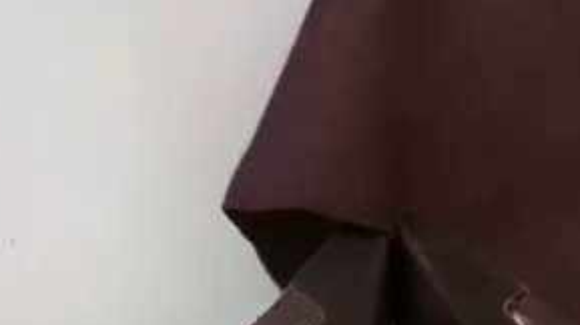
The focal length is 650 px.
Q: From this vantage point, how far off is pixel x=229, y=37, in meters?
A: 0.197 m
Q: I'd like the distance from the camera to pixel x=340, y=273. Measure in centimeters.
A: 7.9 cm
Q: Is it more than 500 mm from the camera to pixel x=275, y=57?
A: Nope
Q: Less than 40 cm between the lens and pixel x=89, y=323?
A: Yep
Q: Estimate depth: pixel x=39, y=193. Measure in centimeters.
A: 20.0 cm
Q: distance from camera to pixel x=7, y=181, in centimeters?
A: 20.1 cm
